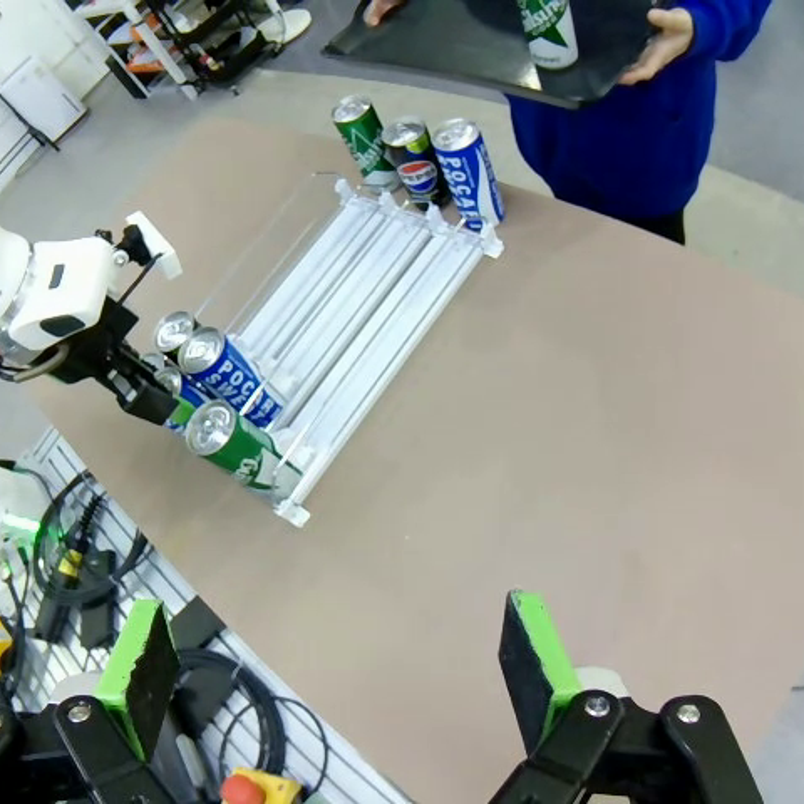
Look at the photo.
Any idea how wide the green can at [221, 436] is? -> 4.8 cm.
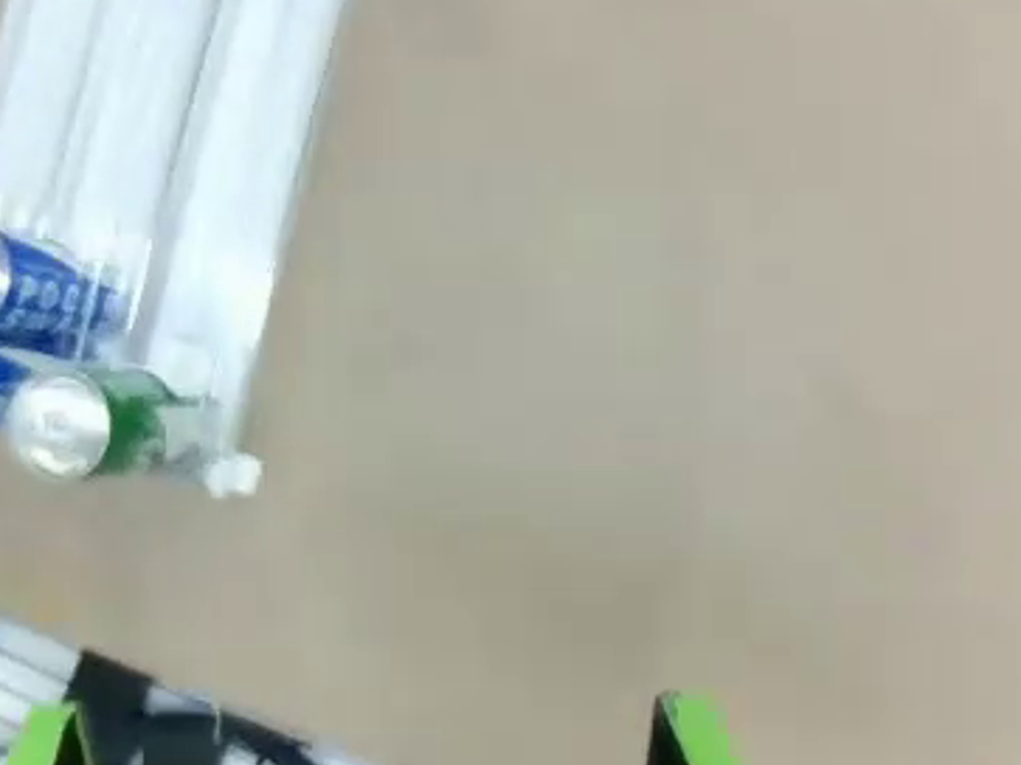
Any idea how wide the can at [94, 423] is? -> 4.6 cm.
